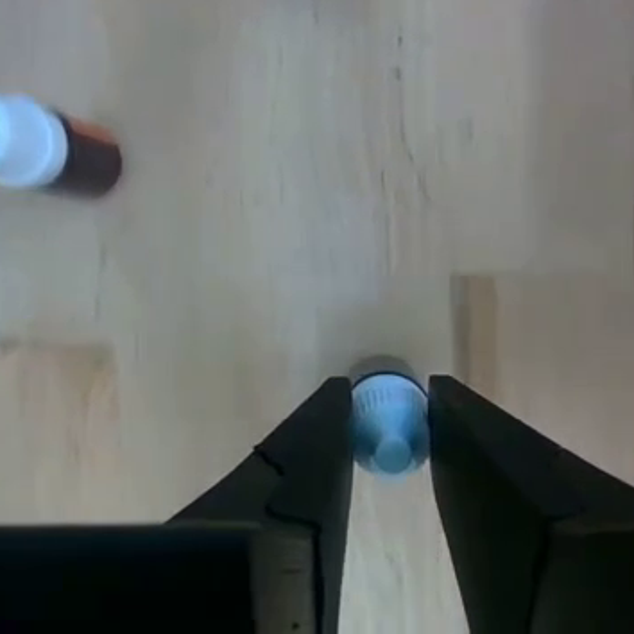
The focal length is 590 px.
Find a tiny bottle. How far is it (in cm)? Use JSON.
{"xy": [17, 142], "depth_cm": 11.5}
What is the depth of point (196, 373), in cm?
15.1
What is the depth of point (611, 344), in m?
0.14
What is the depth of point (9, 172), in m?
0.12
